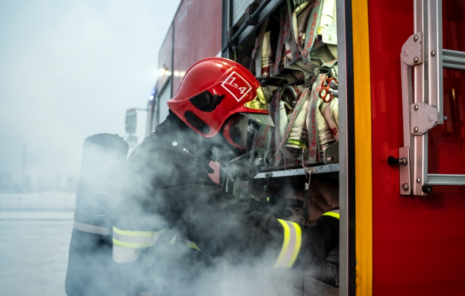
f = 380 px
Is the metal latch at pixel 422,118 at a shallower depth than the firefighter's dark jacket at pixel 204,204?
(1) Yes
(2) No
1
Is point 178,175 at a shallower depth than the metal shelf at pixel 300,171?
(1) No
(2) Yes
2
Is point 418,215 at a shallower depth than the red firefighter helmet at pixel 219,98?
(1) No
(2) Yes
2
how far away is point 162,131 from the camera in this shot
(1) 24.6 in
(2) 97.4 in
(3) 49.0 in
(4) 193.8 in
3
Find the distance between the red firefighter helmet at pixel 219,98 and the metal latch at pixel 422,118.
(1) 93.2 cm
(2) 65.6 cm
2
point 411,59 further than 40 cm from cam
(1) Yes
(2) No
1
